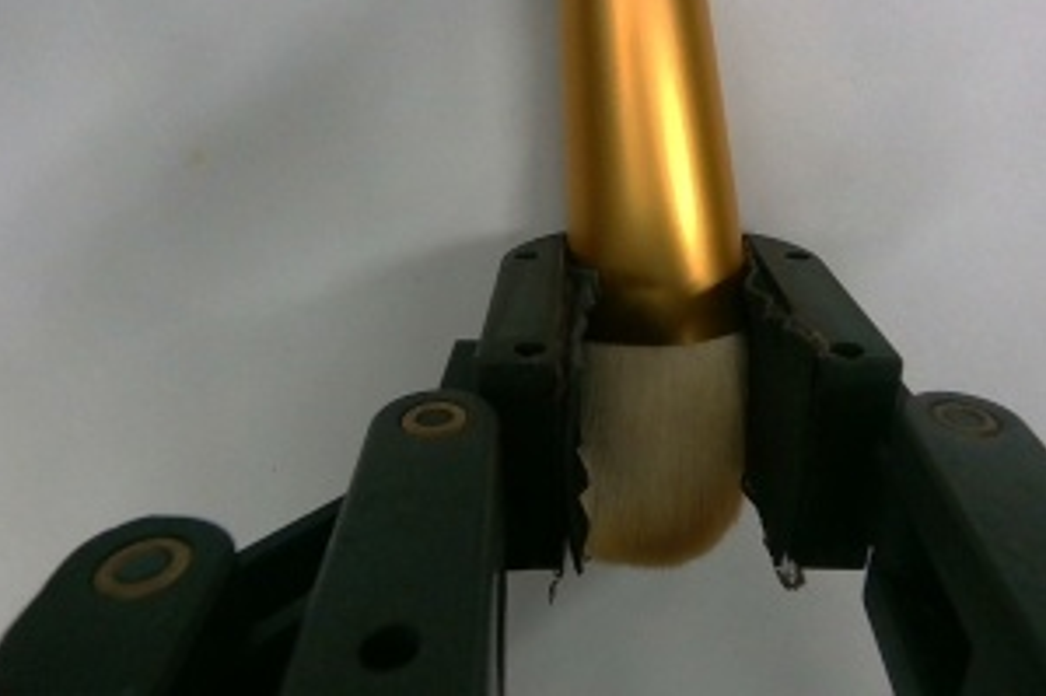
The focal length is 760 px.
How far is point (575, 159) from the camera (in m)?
0.076
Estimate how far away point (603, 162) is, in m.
0.074
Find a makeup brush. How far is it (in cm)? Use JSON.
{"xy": [652, 211], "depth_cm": 7.4}
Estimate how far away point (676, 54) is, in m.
0.072
